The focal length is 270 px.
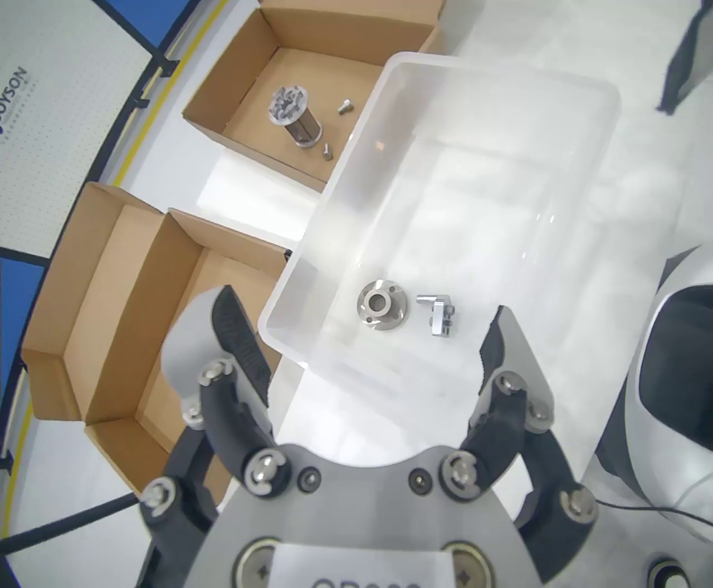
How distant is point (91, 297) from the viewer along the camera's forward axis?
15.64 inches

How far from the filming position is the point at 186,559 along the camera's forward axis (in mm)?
56

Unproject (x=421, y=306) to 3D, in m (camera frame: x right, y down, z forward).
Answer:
(0.074, 0.011, 0.287)

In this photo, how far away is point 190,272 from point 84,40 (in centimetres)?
182.8

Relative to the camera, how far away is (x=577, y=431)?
0.23 m

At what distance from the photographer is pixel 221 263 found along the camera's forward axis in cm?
38.2

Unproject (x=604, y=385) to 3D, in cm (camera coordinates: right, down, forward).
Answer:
(22.6, 8.0, 22.5)

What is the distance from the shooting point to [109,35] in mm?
1222

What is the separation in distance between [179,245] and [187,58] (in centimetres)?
180.3

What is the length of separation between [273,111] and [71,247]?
0.39m

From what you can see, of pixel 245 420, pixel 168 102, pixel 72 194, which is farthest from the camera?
pixel 168 102

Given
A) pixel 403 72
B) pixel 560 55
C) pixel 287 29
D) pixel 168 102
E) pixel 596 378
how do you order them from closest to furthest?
1. pixel 596 378
2. pixel 403 72
3. pixel 560 55
4. pixel 287 29
5. pixel 168 102

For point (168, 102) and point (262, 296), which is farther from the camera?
point (168, 102)

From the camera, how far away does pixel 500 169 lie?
0.936 ft

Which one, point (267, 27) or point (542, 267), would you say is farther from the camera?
point (267, 27)

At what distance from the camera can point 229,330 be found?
9.8 cm

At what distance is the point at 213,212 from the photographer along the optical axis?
410 millimetres

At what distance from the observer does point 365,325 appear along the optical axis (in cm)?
30.3

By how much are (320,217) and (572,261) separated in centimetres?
24.7

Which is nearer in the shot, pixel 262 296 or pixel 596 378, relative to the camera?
pixel 596 378

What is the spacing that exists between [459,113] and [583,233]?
0.583 feet

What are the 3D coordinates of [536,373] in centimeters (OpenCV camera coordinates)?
(6.1, 2.6, 8.7)

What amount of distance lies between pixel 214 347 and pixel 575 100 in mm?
308
